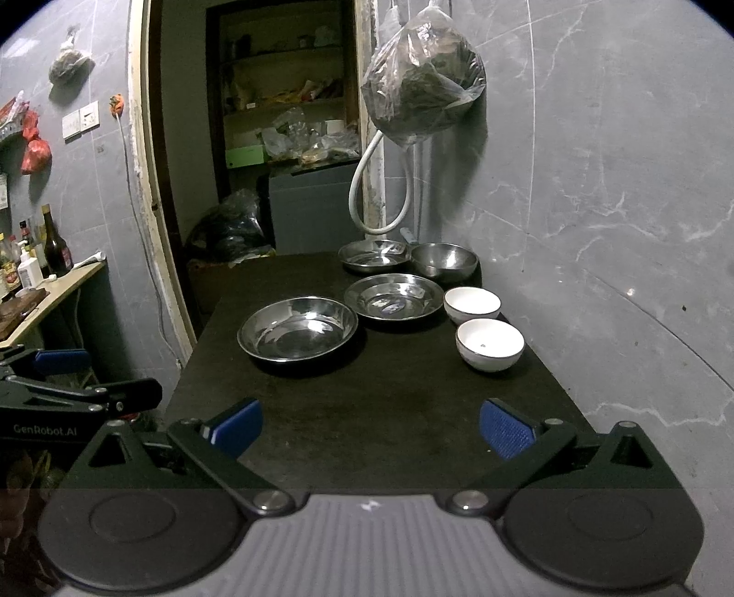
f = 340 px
### What is the length of the steel bowl seen at [291, 330] at its widest or tallest, whichever is longer?
A) 11.8 in B) 6.5 in
B) 6.5 in

### How far from the camera would you say the steel bowl seen at [291, 330] is?
A) 12.2 in B) 7.9 in C) 18.8 in
C) 18.8 in

### Report the depth value at the bag seen at [421, 81].
A) 33.8 in B) 17.6 in
B) 17.6 in

